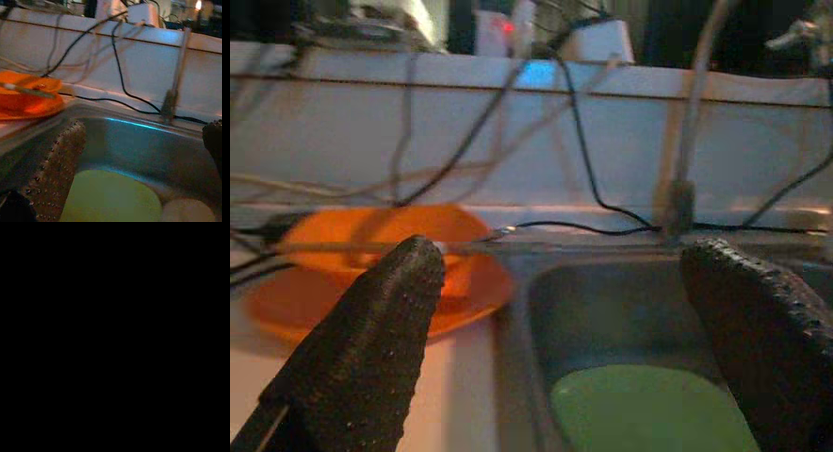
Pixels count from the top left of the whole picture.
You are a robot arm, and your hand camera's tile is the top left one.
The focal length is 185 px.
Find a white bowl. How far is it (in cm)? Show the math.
Location: (189, 212)
Opposite edges: (163, 209), (211, 209)
Size in the image = 211 − 163 = 48 px
Actual size ≈ 10.2 cm
Depth = focal length × actual size ÷ size in the image = 185 × 10.2 ÷ 48 = 39.3 cm
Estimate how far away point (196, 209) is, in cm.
38.9
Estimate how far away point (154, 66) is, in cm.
50.1
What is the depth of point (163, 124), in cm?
47.3
